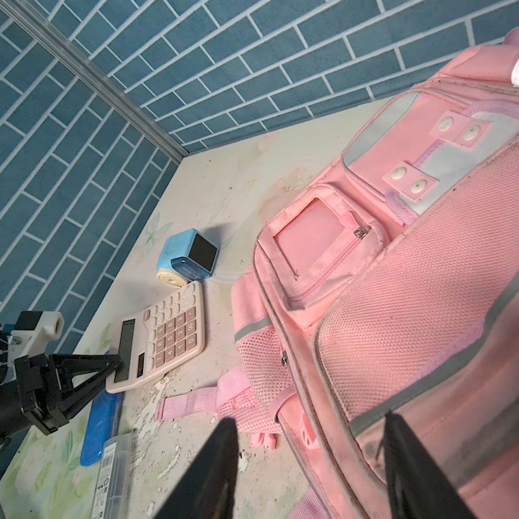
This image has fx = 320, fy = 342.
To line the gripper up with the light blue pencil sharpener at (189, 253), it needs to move 0.170m to the left.
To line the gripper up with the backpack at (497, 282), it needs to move 0.104m to the right.
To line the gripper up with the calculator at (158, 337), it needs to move 0.214m to the left.
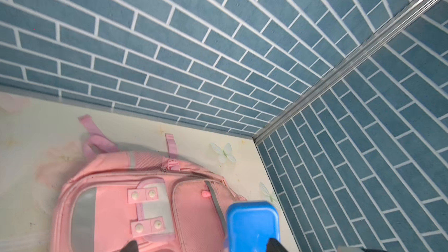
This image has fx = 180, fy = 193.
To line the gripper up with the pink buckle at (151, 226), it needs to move 0.094m to the left.
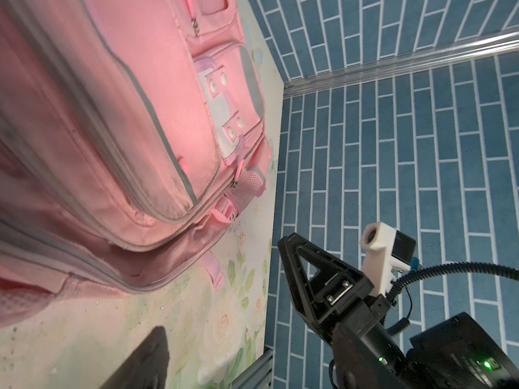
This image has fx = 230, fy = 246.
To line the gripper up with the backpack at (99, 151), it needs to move 0.096m to the left.
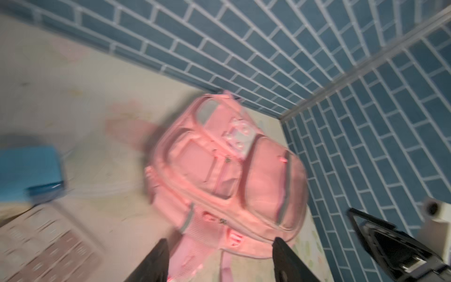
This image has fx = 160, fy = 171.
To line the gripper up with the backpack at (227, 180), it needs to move 0.017m to the right.
